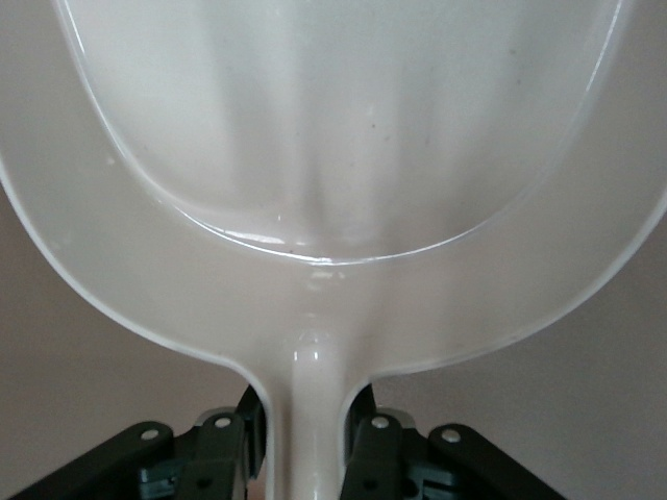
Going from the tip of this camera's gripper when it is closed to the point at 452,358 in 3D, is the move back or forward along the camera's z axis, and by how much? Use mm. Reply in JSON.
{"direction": "back", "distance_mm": 30}

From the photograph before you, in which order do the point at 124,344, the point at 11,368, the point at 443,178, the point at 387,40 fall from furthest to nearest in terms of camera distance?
the point at 11,368
the point at 124,344
the point at 443,178
the point at 387,40

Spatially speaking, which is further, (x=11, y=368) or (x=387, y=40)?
(x=11, y=368)

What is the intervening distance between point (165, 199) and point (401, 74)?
11.4 centimetres

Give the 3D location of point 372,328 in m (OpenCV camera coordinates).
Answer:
(0.014, 0.029, 0.157)

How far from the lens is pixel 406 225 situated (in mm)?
181

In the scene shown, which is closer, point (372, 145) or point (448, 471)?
point (448, 471)

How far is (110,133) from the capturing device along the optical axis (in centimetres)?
16.8

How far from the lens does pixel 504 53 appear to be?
0.151 meters

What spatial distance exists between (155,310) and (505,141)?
150mm

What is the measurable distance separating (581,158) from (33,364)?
33.5cm

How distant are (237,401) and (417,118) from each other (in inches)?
7.87

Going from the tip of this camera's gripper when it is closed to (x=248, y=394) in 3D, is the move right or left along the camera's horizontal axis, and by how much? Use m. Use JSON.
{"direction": "left", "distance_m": 0.020}

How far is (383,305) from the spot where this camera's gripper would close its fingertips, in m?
0.051

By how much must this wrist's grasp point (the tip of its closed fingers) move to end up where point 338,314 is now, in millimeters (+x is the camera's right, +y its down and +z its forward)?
(11, -38, 2)

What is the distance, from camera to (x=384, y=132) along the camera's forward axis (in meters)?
0.167

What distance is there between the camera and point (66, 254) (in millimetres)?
135

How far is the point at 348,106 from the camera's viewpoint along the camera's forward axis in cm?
16.4

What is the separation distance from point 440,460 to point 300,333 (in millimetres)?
71

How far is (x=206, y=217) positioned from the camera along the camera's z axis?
185 millimetres

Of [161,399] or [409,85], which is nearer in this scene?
[409,85]

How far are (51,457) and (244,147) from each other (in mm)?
311

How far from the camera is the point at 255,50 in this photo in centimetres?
15.8

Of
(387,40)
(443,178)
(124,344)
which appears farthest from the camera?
(124,344)

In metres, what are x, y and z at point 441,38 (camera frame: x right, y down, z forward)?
(0.039, -0.081, 0.150)

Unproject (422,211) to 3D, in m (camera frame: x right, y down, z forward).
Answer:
(0.038, -0.019, 0.178)

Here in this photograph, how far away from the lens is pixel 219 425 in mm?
116
